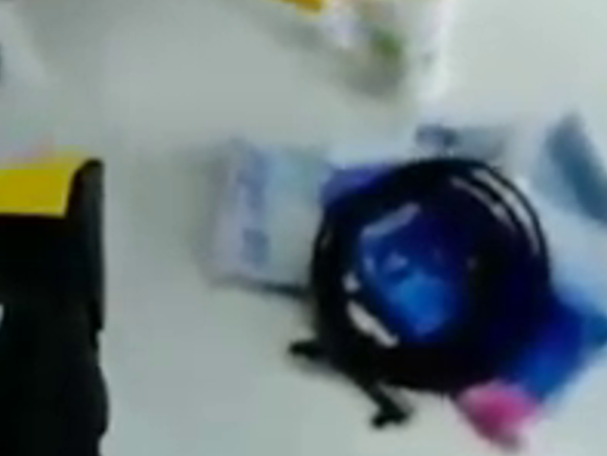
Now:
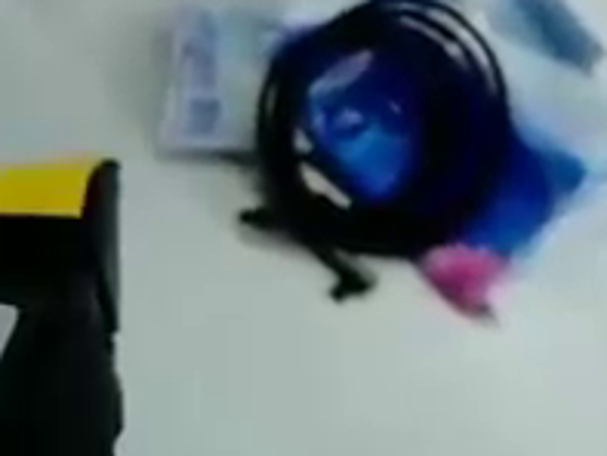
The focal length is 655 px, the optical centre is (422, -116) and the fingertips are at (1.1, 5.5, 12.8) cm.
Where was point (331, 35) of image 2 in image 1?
[383, 187]
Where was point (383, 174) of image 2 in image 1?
[427, 316]
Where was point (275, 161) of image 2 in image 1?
[327, 299]
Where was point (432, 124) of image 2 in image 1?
[475, 277]
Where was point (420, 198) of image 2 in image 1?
[461, 342]
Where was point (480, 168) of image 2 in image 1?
[519, 319]
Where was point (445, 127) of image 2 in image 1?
[487, 281]
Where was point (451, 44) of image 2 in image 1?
[496, 205]
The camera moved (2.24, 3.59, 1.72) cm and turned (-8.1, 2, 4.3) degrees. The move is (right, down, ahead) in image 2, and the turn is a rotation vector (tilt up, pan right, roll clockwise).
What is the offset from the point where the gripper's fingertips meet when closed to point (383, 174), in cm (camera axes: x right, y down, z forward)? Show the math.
In image 1: (427, 316)
Lens distortion: too large to triangulate
Depth by eye ≈ 25.3 cm
Right of the camera ≈ -1.6 cm
Down from the camera ≈ 12.0 cm
Offset = (right, down, depth) − fingertips = (-1.6, 12.0, 25.3) − (1.1, 5.5, 12.8) = (-2.7, 6.5, 12.5) cm
Between the fingers? no
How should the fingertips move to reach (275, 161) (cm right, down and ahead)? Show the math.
In image 1: (327, 299)
Lens distortion: noticeable, but triangulation still works here
With the camera's turn undone = (327, 299) rotated by (8.1, -2, -4.3) degrees = (337, 187)
Shift in x = 337 − 275 = 62 px
Pixels from centre = 337 − 422 = -85 px
Depth = (focal length × move right − pixels from centre × move ahead) / shift = (655 × 2.24 − (-85) × 1.72) / 62 = (1467.2 − (-146.2)) / 62 = 1613.4 / 62 = 26.0 cm
Right of the camera ≈ -6.4 cm
Down from the camera ≈ 12.0 cm
Offset = (right, down, depth) − fingertips = (-6.4, 12.0, 26.0) − (1.1, 5.5, 12.8) = (-7.5, 6.5, 13.2) cm
Between the fingers? no
